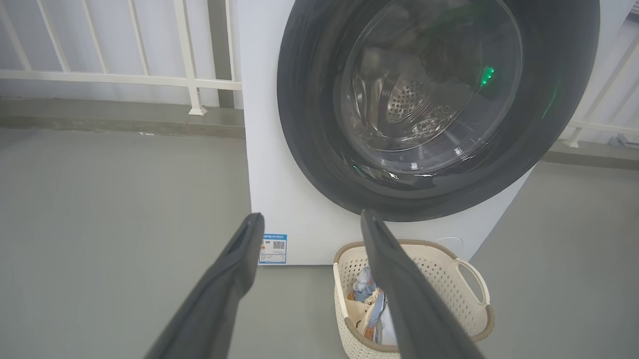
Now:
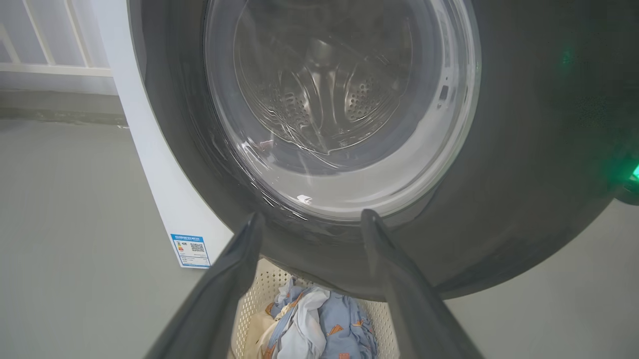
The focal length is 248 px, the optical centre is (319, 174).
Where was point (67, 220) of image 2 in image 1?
[123, 228]
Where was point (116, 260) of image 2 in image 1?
[188, 263]
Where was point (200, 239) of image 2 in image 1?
[284, 237]
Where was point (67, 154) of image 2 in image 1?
[97, 163]
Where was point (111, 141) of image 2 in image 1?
[138, 148]
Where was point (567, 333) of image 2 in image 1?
[590, 299]
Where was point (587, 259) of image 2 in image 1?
[592, 237]
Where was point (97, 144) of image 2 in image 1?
[125, 152]
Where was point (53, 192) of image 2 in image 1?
[97, 201]
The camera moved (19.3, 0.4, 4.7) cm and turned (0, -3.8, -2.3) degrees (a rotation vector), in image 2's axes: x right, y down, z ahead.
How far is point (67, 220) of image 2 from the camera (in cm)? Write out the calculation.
Same point in image 1: (123, 228)
Lens distortion: too large to triangulate
Depth ~ 64.9 cm
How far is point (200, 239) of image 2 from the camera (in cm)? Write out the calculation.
Same point in image 1: (284, 237)
Lens distortion: small
Corrected for the turn = (284, 237) rotated by (0, 3.8, 2.3) degrees = (298, 235)
Shift in x = 298 - 200 = 98 px
Pixels from centre = 298 - 319 = -21 px
Depth = (focal length * move right - pixels from centre * move ahead) / shift = (248 * 19.3 - (-21) * 4.7) / 98 = (4786.4 - (-98.7)) / 98 = 4885.1 / 98 = 49.8 cm
